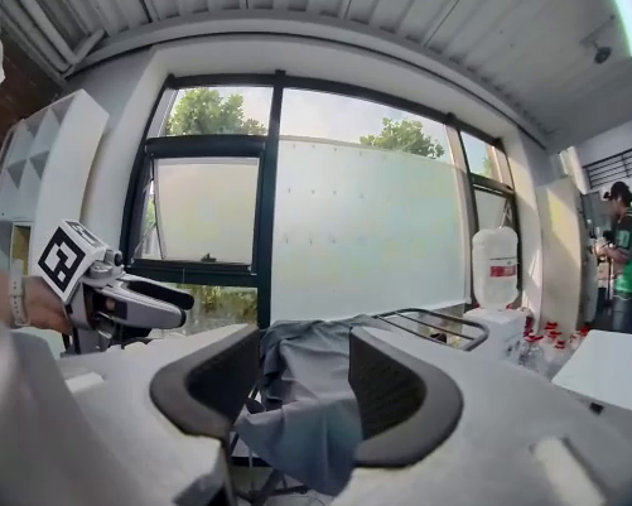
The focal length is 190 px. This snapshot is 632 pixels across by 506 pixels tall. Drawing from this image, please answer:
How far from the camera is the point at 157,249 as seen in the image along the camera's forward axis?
1090 millimetres

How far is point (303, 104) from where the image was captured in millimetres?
1186

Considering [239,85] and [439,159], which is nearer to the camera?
[239,85]

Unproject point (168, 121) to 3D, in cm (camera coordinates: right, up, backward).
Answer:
(-109.4, 96.0, -97.9)

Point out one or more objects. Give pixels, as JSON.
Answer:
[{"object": "grey garment", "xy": [310, 414]}]

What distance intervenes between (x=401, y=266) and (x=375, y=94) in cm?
145.1

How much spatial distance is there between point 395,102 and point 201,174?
1709 millimetres

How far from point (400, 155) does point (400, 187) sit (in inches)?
10.92

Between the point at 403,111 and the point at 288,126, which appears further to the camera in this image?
the point at 403,111

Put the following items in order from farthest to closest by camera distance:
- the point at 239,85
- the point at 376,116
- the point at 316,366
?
the point at 376,116, the point at 239,85, the point at 316,366

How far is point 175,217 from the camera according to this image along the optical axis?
42.41 inches

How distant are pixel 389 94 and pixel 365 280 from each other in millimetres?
1599

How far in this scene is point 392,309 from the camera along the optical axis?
50.59 inches

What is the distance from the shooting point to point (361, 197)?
1252mm

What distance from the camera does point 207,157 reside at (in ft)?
3.381

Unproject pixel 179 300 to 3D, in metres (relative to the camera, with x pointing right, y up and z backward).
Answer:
(-0.201, -0.076, -0.243)

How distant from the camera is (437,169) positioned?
1.410 m

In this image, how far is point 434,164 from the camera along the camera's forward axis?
55.39 inches
